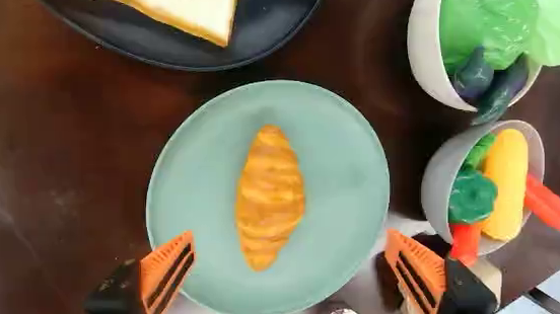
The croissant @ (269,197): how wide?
65 millimeters

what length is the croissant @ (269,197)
141 millimeters

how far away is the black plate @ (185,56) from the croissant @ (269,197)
137 millimeters

